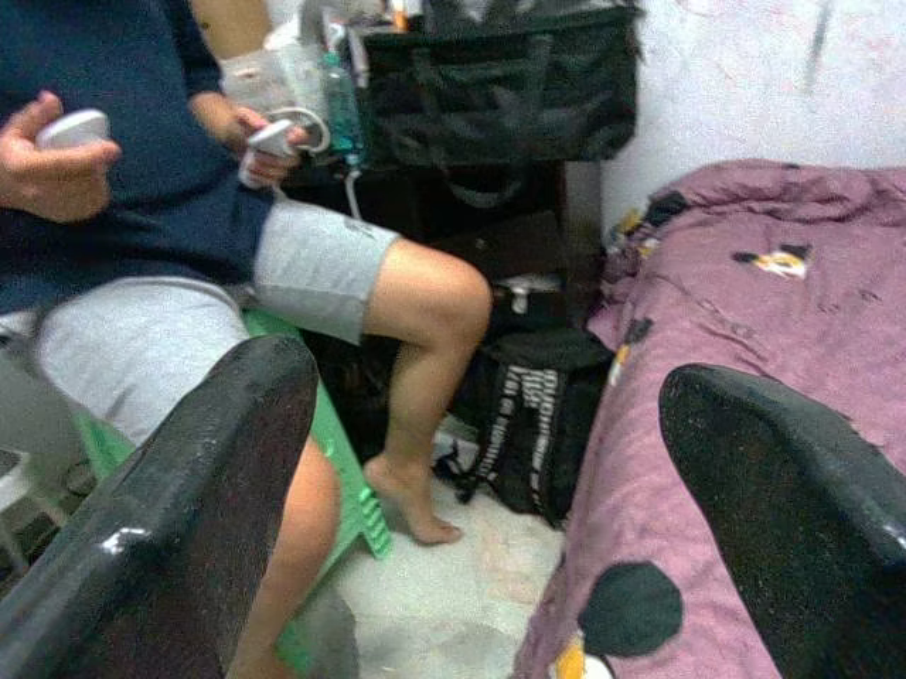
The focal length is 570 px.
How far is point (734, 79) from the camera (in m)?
1.105
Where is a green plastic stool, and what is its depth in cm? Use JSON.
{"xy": [105, 446], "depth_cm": 82.0}
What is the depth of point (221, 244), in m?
0.701
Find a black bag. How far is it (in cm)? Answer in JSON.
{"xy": [520, 92], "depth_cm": 87.6}
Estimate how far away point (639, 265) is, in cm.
121.0
